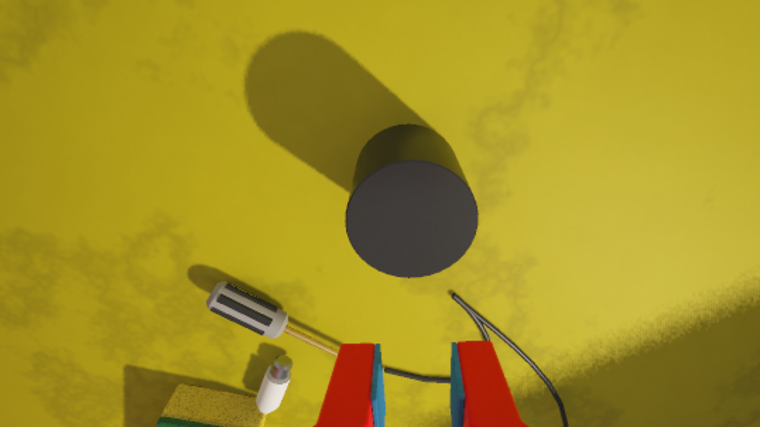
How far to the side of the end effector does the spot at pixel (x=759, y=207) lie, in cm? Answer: 21.1 cm right.
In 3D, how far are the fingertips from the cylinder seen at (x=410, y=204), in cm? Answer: About 8.0 cm.
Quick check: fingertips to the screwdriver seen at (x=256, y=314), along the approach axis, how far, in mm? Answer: About 118 mm.
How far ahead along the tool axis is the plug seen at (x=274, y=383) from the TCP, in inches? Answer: About 4.6 in.
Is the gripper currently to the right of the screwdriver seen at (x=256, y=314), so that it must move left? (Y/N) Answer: Y.
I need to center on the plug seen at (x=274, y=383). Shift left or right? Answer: Left.
